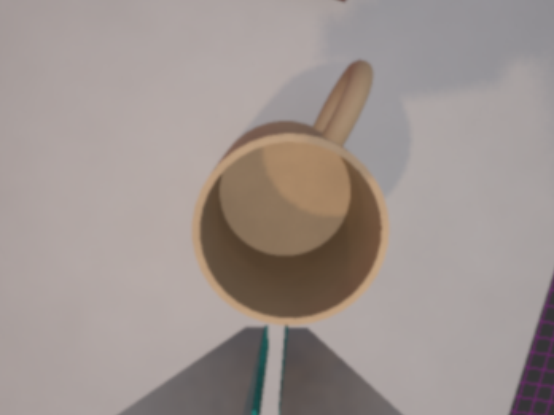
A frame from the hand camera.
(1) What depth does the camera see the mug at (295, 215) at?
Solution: Around 12.6 in.
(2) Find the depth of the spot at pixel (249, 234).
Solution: Around 12.6 in.
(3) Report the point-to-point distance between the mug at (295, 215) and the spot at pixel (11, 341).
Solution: It comes to 7.0 in.
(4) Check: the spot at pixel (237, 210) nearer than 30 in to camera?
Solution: Yes.
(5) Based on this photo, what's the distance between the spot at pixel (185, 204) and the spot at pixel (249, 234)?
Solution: That's roughly 1.5 in.
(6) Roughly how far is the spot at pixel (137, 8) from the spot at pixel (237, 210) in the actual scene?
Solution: 4.6 in
